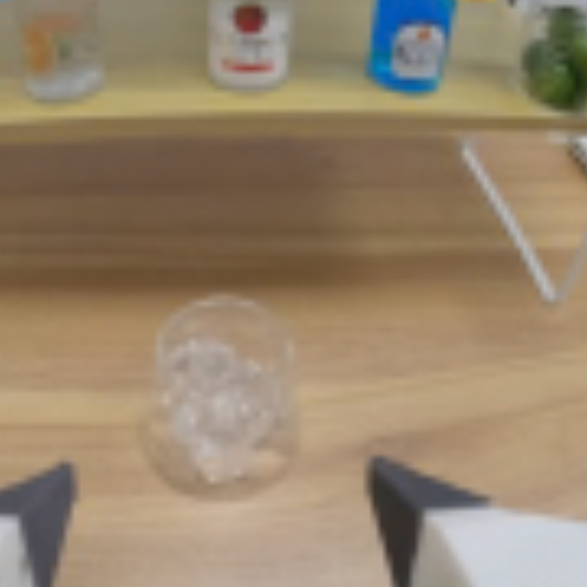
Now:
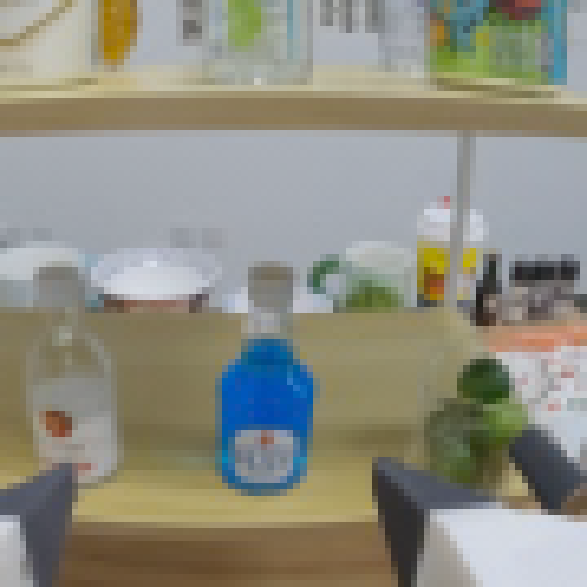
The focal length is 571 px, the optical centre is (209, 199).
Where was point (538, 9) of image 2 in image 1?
out of view
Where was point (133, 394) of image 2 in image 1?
hidden
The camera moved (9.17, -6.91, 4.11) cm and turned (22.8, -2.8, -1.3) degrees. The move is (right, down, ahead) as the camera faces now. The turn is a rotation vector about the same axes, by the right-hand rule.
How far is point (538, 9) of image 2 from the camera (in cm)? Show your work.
Same point in image 1: out of view, so can't triangulate
Depth ≈ 15.7 cm
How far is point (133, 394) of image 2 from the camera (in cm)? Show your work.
Same point in image 1: hidden, so can't triangulate
Depth ≈ 29.9 cm
